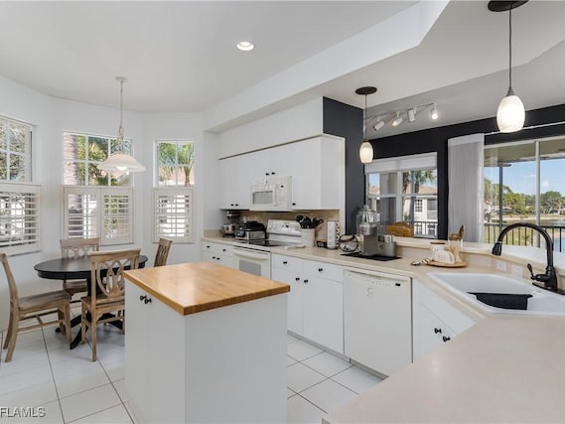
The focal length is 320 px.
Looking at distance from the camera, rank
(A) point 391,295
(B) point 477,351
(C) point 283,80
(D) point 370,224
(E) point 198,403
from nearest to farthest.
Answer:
(B) point 477,351 < (E) point 198,403 < (A) point 391,295 < (D) point 370,224 < (C) point 283,80

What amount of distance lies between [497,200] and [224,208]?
180 inches

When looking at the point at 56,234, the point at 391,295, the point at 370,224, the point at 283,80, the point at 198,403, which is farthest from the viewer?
the point at 56,234

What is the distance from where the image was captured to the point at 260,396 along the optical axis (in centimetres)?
174

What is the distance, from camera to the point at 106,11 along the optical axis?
2522 millimetres

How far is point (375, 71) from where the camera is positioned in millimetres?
2786

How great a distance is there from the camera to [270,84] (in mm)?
3730

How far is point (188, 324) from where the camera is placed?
151cm

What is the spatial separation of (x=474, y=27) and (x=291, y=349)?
301 centimetres

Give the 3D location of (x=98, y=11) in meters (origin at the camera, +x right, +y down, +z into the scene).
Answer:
(-1.41, -1.55, 2.52)

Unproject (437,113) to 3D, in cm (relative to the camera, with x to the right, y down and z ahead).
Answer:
(223, -142, 453)

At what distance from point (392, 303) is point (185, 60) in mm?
3051

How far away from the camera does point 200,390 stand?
154 centimetres

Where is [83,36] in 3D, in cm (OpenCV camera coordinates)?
(-175, -155, 289)

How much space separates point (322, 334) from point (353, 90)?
8.01 feet

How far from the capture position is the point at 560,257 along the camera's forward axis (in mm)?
1880

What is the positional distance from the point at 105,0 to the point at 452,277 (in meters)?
3.17

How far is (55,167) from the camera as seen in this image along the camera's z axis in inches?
178

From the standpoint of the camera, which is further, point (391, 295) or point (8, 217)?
point (8, 217)

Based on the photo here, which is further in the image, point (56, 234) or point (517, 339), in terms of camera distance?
point (56, 234)

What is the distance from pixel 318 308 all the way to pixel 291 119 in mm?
2186

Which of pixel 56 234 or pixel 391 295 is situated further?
pixel 56 234

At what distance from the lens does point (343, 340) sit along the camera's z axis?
284 centimetres
